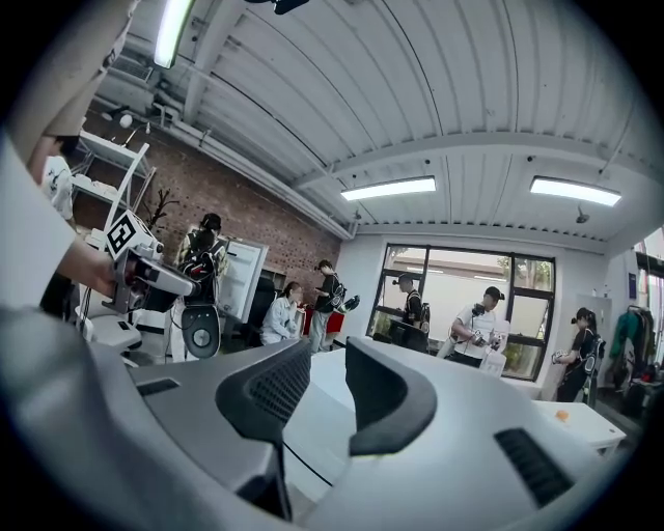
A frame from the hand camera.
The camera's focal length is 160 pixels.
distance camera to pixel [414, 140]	1.27 m.
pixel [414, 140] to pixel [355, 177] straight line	1.05 m.
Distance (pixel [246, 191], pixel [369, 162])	1.90 m.
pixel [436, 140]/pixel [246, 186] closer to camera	Pixel [436, 140].
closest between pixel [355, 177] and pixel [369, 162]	Pixel [369, 162].
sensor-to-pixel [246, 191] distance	2.20 m.
